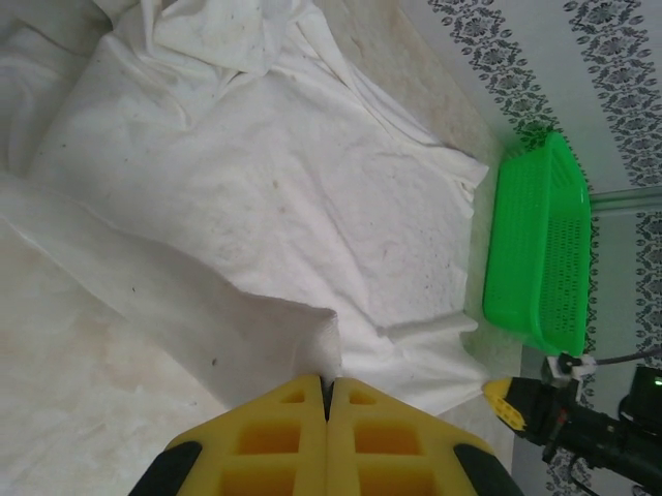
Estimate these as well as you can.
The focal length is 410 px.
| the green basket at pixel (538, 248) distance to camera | 62 centimeters |
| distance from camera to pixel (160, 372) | 29 centimeters |
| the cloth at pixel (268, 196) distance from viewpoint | 37 centimeters |
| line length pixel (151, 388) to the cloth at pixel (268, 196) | 18 centimeters |
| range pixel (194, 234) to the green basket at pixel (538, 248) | 53 centimeters |
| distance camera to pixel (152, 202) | 30 centimeters |
